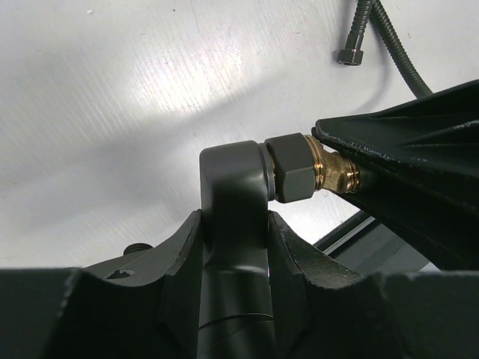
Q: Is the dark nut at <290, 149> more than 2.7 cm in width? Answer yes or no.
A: No.
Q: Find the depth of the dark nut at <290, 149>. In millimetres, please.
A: I'd estimate 128 mm.
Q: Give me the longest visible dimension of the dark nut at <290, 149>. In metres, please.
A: 0.030 m, roughly.
